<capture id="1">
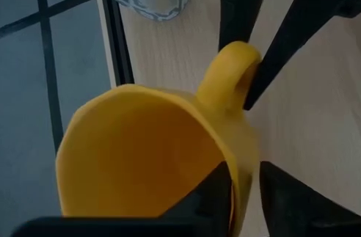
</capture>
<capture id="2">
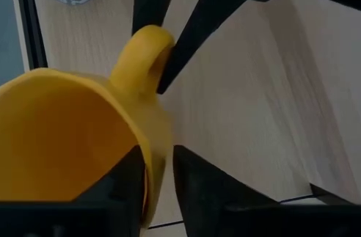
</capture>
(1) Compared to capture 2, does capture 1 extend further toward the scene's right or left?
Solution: Left
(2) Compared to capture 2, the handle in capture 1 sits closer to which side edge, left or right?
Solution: Right
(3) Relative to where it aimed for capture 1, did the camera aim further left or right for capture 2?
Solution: Right
